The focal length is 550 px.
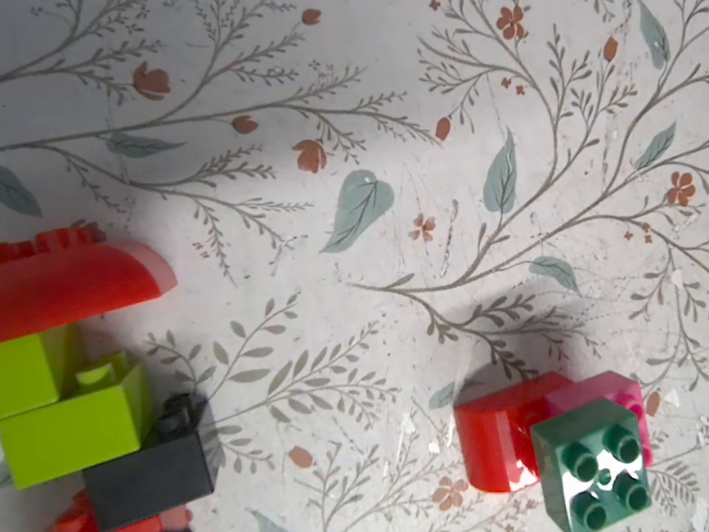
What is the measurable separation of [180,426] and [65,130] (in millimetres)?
96

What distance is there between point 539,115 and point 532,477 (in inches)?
5.35

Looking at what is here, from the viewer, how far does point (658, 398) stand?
0.235 meters

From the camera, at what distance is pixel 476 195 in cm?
21.6

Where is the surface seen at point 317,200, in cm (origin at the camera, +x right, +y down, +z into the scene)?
(-1.2, -2.3, 20.7)

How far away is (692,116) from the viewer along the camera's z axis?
0.227 meters

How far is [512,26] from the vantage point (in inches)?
8.37

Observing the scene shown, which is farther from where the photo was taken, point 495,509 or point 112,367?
point 495,509

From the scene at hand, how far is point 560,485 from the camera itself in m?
0.171

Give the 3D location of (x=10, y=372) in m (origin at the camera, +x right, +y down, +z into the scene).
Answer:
(-0.090, 0.027, 0.169)

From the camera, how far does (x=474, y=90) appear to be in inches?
8.37

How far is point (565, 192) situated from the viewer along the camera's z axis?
22.1cm

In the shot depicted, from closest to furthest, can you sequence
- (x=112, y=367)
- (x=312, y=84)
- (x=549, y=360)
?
1. (x=112, y=367)
2. (x=312, y=84)
3. (x=549, y=360)

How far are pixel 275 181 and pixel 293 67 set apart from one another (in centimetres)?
3.9

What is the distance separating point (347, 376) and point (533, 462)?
7.7 cm

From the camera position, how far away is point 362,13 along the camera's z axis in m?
0.205

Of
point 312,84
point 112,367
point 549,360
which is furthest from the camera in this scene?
point 549,360

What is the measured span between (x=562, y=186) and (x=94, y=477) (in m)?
0.189

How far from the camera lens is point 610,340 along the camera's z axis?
0.229 m

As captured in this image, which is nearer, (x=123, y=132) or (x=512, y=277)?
(x=123, y=132)

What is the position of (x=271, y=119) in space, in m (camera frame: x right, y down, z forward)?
(-0.028, -0.049, 0.203)

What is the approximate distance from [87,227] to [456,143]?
13.1 cm
